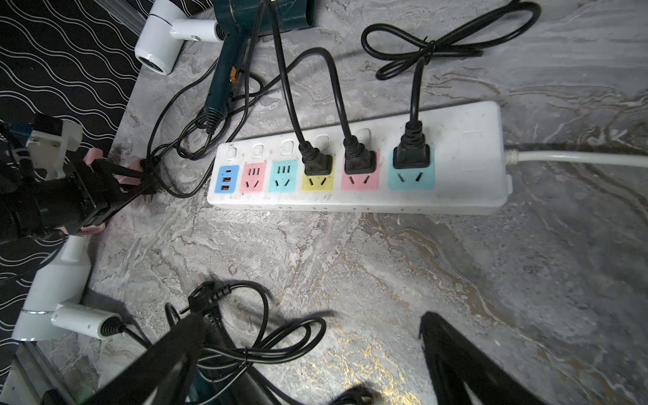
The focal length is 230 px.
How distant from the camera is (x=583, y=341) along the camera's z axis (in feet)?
0.46

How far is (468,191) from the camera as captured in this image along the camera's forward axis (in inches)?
6.42

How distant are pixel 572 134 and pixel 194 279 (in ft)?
1.32

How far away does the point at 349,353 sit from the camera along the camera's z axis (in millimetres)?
197

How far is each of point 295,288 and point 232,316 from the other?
0.289 feet

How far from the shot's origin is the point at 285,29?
1.063ft

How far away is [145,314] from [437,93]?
452mm

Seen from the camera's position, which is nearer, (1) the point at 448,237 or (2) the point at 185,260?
(1) the point at 448,237

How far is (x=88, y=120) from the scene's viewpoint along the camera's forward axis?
0.53 meters

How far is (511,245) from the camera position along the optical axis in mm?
168

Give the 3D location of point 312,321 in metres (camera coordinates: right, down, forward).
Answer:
(-0.001, 0.106, 0.211)

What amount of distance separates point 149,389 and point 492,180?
0.20m

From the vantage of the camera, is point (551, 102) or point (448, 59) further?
point (448, 59)

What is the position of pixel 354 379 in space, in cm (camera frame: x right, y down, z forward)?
(3.4, 14.3, 19.1)

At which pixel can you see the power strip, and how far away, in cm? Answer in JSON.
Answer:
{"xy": [455, 168], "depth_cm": 17.1}

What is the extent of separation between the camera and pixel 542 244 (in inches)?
6.34

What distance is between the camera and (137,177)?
37.2 centimetres

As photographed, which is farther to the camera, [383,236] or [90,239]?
[90,239]
